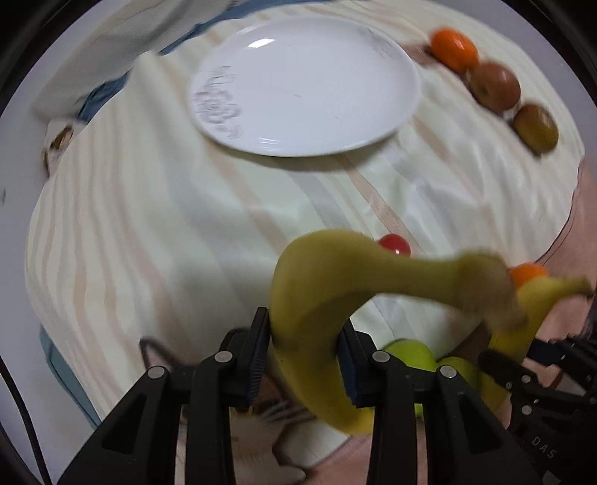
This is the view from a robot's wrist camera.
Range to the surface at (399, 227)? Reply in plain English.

In this image, the depth of the surface at (399, 227) is roughly 17.8 centimeters.

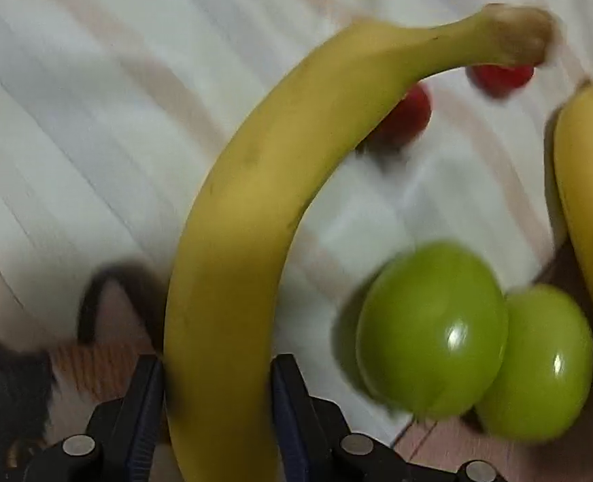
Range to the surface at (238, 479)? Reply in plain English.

In this image, the depth of the surface at (238, 479) is roughly 10.0 centimeters.

